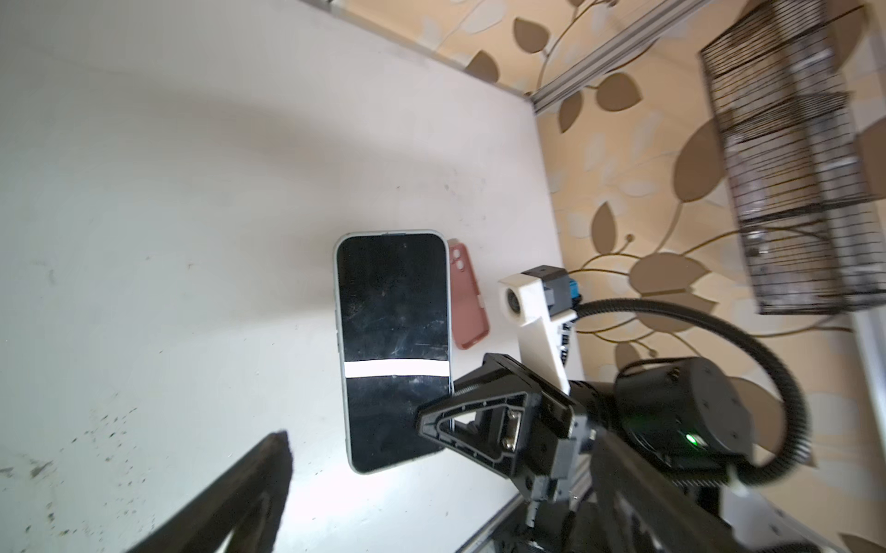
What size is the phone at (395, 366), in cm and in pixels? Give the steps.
True span: about 15.0 cm
Edges: (390, 232), (400, 462)
Apparent span = sqrt((400 - 390)^2 + (462 - 232)^2) = 230 px
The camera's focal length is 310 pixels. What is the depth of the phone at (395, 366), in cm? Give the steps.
Distance from the camera = focal length * true span / apparent span = 310 * 15.0 / 230 = 20.2 cm
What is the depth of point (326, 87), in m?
0.402
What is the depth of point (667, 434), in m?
0.221
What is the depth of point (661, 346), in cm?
63.7
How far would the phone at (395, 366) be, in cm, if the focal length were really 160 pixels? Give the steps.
Distance from the camera = focal length * true span / apparent span = 160 * 15.0 / 230 = 10.4 cm
